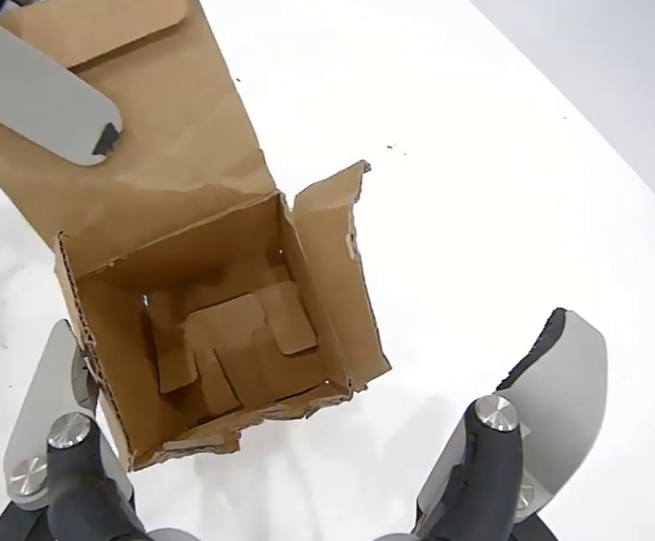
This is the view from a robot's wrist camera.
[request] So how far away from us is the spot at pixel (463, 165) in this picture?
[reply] That's 27.5 centimetres.
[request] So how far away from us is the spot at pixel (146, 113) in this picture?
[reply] That's 12.5 centimetres.
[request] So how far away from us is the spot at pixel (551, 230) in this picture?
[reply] That's 26.9 centimetres.
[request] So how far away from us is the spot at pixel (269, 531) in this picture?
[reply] That's 19.7 centimetres.
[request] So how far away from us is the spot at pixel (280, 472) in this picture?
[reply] That's 20.6 centimetres.
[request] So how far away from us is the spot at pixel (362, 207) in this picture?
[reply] That's 25.7 centimetres.
